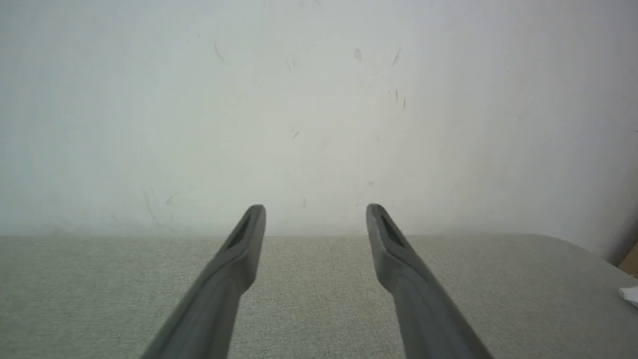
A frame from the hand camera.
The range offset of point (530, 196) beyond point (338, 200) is 9.2 centimetres.
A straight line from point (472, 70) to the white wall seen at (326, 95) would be 25.8 centimetres long.
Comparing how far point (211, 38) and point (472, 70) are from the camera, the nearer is point (211, 38).
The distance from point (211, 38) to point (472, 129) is 46.2 centimetres.
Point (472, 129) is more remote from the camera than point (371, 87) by 6.5 centimetres.
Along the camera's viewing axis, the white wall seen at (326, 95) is 40.6 centimetres out.
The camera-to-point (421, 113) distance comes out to 44.7 centimetres.
